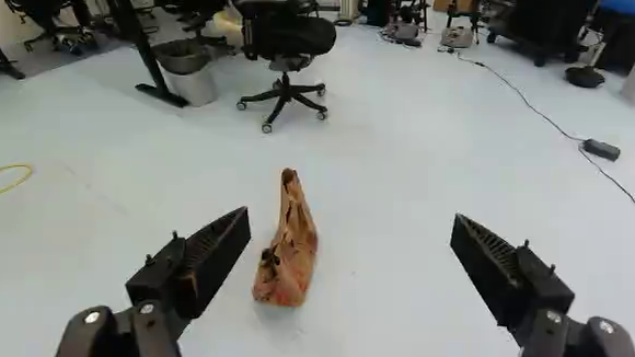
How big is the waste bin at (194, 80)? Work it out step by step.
Real span ~ 49.6 cm
Edge pixels: (175, 41), (206, 103)
Apparent span = sqrt((206 - 175)**2 + (103 - 41)**2) = 69 px
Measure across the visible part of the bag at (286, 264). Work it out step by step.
Real span ~ 39.4 cm
Edge pixels: (276, 305), (304, 194)
Apparent span = sqrt((304 - 276)**2 + (305 - 194)**2) = 114 px
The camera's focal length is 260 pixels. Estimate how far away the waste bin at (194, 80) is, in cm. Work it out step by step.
Depth = focal length * real span / apparent span = 260 * 49.6 / 69 = 186.9 cm
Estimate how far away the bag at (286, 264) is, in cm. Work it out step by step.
Depth = focal length * real span / apparent span = 260 * 39.4 / 114 = 89.9 cm
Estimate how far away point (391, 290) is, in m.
0.981
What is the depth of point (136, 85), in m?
2.192
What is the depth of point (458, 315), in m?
0.917
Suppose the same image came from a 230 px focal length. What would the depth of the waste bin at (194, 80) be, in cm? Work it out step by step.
Depth = focal length * real span / apparent span = 230 * 49.6 / 69 = 165.3 cm
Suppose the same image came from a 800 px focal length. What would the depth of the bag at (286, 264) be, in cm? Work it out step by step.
Depth = focal length * real span / apparent span = 800 * 39.4 / 114 = 276.5 cm
